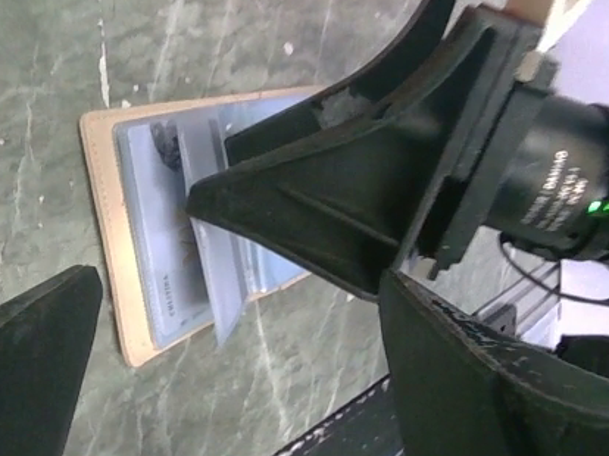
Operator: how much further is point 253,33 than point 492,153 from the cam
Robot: 9.5 cm farther.
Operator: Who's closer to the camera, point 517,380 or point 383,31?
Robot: Point 517,380 is closer to the camera.
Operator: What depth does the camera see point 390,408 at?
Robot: 43.2 cm.
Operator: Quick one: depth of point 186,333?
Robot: That's 26.3 cm.
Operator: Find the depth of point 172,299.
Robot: 25.4 cm.
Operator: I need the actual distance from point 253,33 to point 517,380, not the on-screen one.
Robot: approx 24.2 cm
